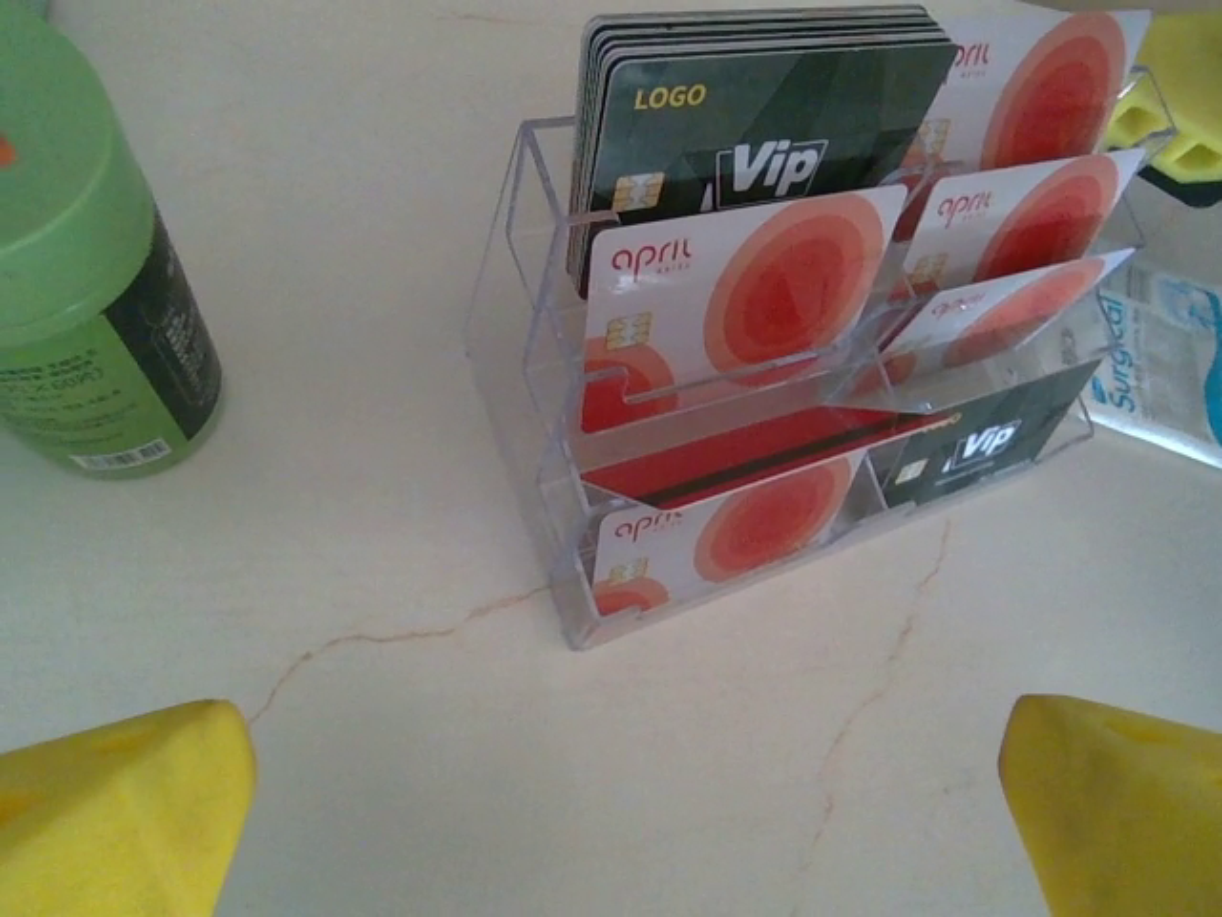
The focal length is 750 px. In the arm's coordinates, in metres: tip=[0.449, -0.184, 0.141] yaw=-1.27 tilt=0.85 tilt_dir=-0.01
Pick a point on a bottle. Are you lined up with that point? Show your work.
Bottle: pixel (96, 287)
Going straight down, the gripper lands at: (476, 736)
Gap right in the image ~ -0.079 m
Gap up in the image ~ 0.070 m
Image right, in the arm's axes = (cos(yaw), sin(yaw)) = (cos(-1.27), sin(-1.27)) = (0.296, -0.955)
Image up, in the arm's axes = (-sin(yaw), cos(yaw)) = (0.955, 0.296)
Move = gap right * image right + gap up * image up = -0.079 * (0.296, -0.955) + 0.070 * (0.955, 0.296) = (0.043, 0.096) m
Target = tip + move = (0.449, -0.184) + (0.043, 0.096) = (0.492, -0.088) m
Distance to move = sqrt(0.043**2 + 0.096**2) = 0.105 m
Lined up (within 0.02 m)? 0.105 >= 0.02, so no
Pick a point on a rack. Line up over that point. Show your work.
Rack: pixel (543, 478)
Going straight down, the gripper lands at: (476, 736)
Gap right in the image ~ 0.016 m
Gap up in the image ~ 0.074 m
Image right, in the arm's axes = (cos(yaw), sin(yaw)) = (cos(-1.27), sin(-1.27)) = (0.296, -0.955)
Image up, in the arm's axes = (-sin(yaw), cos(yaw)) = (0.955, 0.296)
Move = gap right * image right + gap up * image up = 0.016 * (0.296, -0.955) + 0.074 * (0.955, 0.296) = (0.075, 0.007) m
Target = tip + move = (0.449, -0.184) + (0.075, 0.007) = (0.524, -0.177) m
Distance to move = sqrt(0.075**2 + 0.007**2) = 0.075 m
Lined up before moving (within 0.02 m)? 0.075 >= 0.02, so no
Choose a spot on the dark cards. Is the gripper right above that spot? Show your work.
Dark cards: pixel (764, 115)
Going straight down, the gripper lands at: (476, 736)
Gap right in the image ~ 0.036 m
Gap up in the image ~ 0.119 m
Image right, in the arm's axes = (cos(yaw), sin(yaw)) = (cos(-1.27), sin(-1.27)) = (0.296, -0.955)
Image up, in the arm's axes = (-sin(yaw), cos(yaw)) = (0.955, 0.296)
Move = gap right * image right + gap up * image up = 0.036 * (0.296, -0.955) + 0.119 * (0.955, 0.296) = (0.124, 0.001) m
Target = tip + move = (0.449, -0.184) + (0.124, 0.001) = (0.573, -0.183) m
Distance to move = sqrt(0.124**2 + 0.001**2) = 0.124 m
Lined up (within 0.02 m)? 0.124 >= 0.02, so no
